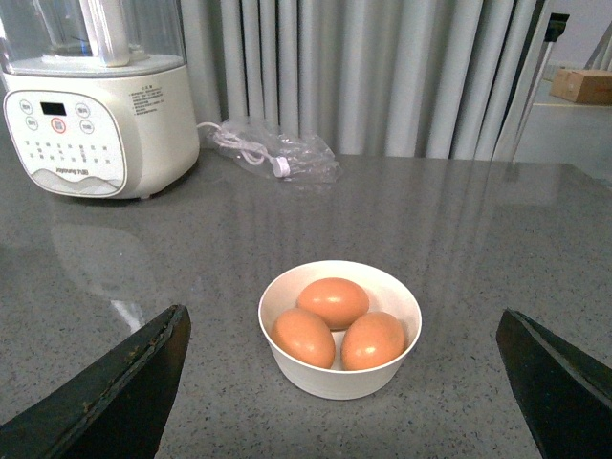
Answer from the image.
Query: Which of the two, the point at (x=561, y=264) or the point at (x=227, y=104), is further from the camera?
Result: the point at (x=227, y=104)
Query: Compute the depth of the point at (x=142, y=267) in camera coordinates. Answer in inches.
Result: 15.6in
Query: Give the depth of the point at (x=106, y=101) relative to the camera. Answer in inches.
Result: 16.9in
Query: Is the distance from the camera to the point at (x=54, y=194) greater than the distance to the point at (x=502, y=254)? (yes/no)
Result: yes
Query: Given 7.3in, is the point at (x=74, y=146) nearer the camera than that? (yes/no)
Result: no
